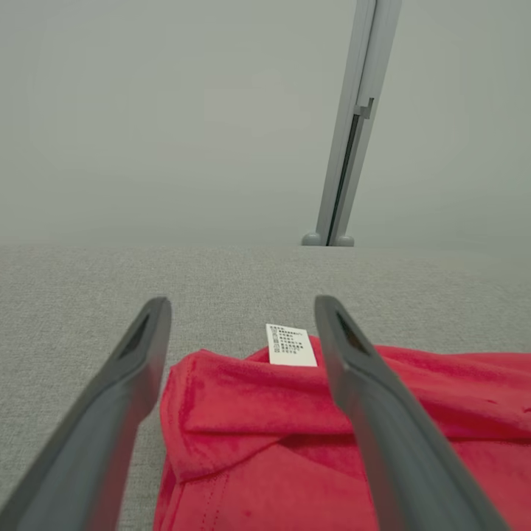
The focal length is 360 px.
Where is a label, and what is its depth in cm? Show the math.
Location: (289, 341)
Edge pixels: (268, 345), (310, 345)
Size in the image = 310 − 268 = 42 px
Actual size ≈ 2.4 cm
Depth = focal length × actual size / size in the image = 360 × 2.4 / 42 = 20.6 cm
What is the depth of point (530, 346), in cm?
28.1
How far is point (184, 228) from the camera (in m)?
0.749
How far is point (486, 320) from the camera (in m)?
0.310
